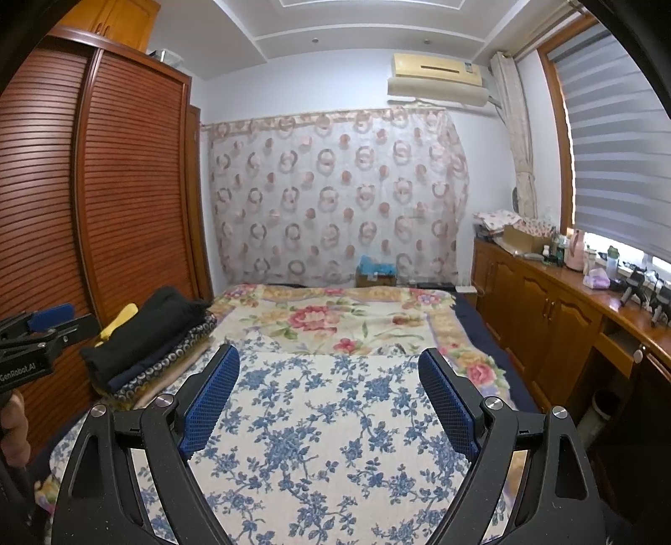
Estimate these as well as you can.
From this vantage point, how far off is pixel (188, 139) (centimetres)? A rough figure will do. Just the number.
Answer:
118
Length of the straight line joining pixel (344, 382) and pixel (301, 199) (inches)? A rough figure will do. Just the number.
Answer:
73
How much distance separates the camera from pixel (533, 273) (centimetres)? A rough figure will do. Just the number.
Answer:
115
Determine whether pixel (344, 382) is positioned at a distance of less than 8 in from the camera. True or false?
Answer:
False.
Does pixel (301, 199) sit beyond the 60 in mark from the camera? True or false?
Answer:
True.
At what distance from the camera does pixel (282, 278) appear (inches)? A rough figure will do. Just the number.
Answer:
90
